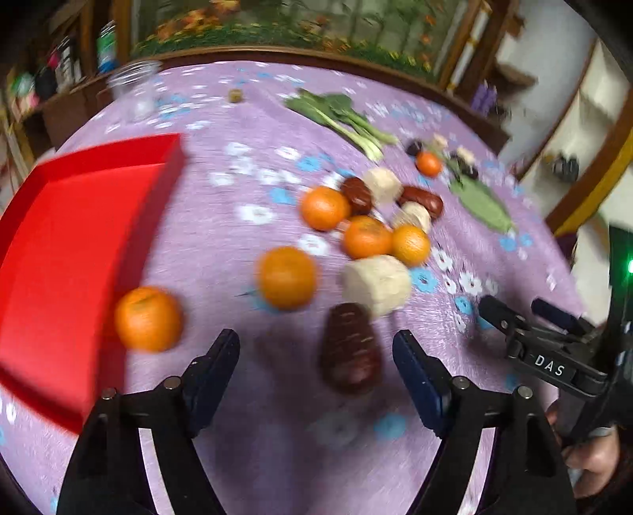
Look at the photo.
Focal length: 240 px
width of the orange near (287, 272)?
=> 3.2 cm.
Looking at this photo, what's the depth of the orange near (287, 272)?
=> 12.3 cm.
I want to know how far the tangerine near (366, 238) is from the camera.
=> 15.5 cm.
